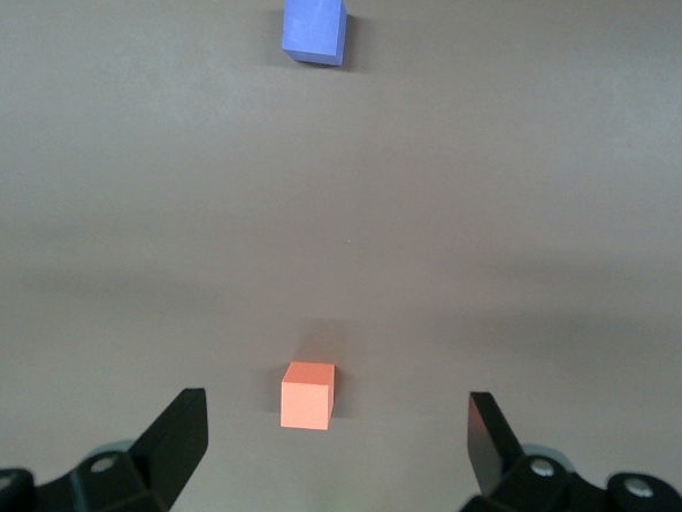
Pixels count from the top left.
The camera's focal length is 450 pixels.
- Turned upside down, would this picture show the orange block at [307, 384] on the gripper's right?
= yes
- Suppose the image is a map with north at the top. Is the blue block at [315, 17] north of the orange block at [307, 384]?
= yes
